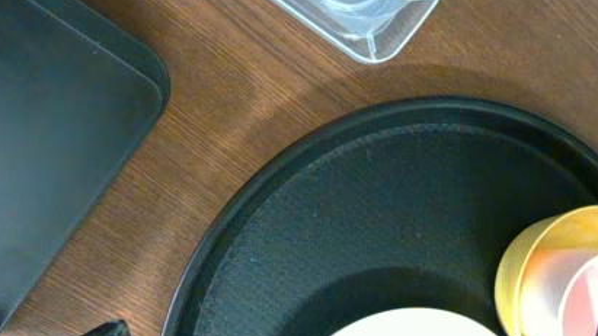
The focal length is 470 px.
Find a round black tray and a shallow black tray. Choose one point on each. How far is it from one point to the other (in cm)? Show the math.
Round black tray: pixel (371, 224), depth: about 30.8 cm
Shallow black tray: pixel (35, 89), depth: about 26.0 cm
Offset across the image: about 20.4 cm
Depth offset = 30.8 - 26.0 = 4.8 cm
Total distance = sqrt(offset across the image^2 + depth offset^2) = sqrt(20.4^2 + 4.8^2) = 21.0 cm
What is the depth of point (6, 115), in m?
0.256
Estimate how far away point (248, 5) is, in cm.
29.4
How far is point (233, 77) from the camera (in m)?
0.291
